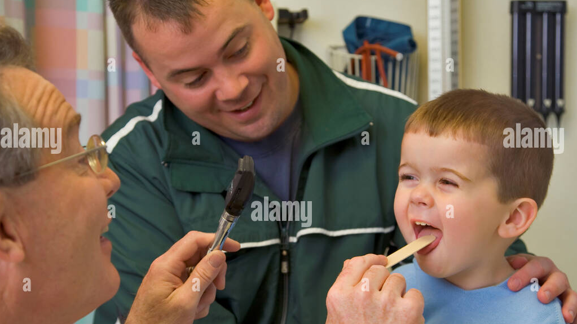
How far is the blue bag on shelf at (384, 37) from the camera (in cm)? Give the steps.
Endpoints: (342, 34), (413, 36)
Actual span ≈ 18.5 cm
Span in the image = sqrt((413 - 342)^2 + (36 - 34)^2) = 71 px
Focal length ≈ 620 px
Depth = focal length * actual span / span in the image = 620 * 18.5 / 71 = 161.5 cm
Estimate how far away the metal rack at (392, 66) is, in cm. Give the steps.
Endpoints: (328, 63), (418, 74)
Actual span ≈ 25.4 cm
Span in the image = sqrt((418 - 328)^2 + (74 - 63)^2) = 91 px
Depth = focal length * actual span / span in the image = 620 * 25.4 / 91 = 173.1 cm
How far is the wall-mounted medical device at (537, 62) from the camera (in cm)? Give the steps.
Endpoints: (545, 0), (545, 120)
Actual span ≈ 26.6 cm
Span in the image = 120 - 0 = 120 px
Depth = focal length * actual span / span in the image = 620 * 26.6 / 120 = 137.4 cm
